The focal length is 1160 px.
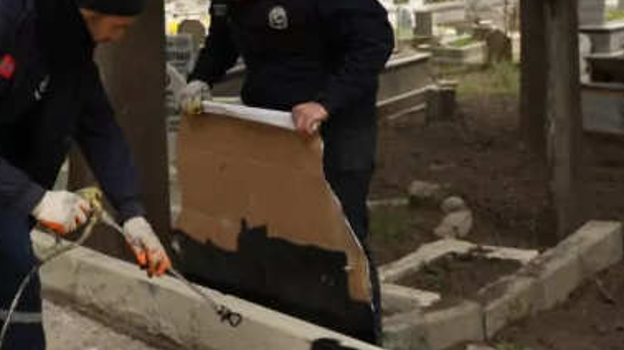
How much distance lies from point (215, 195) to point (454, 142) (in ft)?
21.4

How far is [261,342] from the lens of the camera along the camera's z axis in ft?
14.9

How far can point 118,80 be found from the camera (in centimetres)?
585

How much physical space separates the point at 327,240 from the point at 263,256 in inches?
17.8

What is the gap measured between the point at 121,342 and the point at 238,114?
1.14m

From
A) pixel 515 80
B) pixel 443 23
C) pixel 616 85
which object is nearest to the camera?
pixel 616 85

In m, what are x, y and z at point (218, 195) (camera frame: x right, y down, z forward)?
(-0.42, 0.09, 5.26)

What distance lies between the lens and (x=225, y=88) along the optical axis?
38.5 feet

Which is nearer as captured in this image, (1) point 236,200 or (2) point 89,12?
(2) point 89,12

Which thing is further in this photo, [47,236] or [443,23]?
[443,23]

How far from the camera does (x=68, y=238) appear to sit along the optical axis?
6106 millimetres

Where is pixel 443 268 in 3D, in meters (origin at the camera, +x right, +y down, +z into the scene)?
(0.74, 0.53, 6.69)

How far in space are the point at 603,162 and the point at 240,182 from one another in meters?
6.68

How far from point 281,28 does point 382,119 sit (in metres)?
8.60

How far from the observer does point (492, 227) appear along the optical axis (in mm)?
8125

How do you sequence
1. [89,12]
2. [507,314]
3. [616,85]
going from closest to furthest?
1. [89,12]
2. [507,314]
3. [616,85]

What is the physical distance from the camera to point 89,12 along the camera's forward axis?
346cm

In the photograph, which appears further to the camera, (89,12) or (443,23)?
(443,23)

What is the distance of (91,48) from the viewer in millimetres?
3747

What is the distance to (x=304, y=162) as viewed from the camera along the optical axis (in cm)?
469

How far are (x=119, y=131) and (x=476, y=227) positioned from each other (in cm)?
447

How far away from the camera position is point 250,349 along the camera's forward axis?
4.59 m

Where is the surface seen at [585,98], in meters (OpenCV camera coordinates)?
(2.94, -0.82, 12.95)
